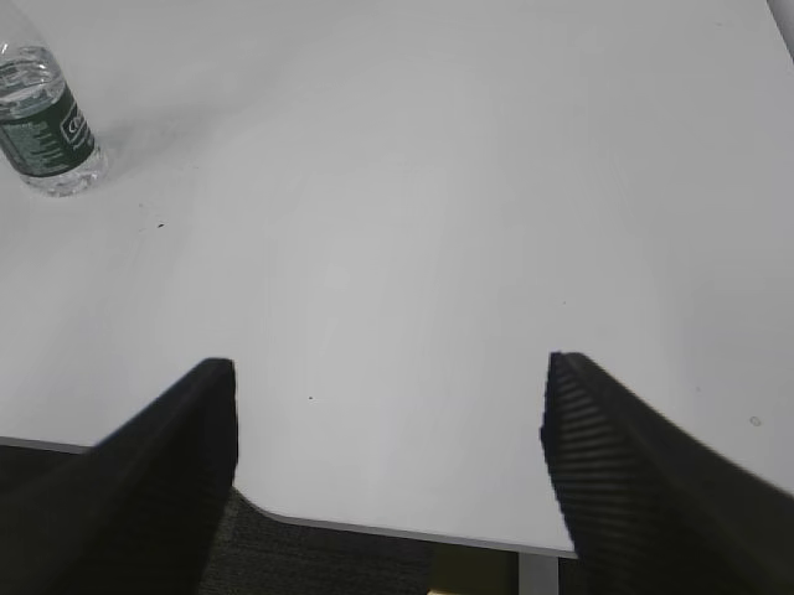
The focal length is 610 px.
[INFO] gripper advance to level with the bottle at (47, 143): 31.6 cm
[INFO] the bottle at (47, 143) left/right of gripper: left
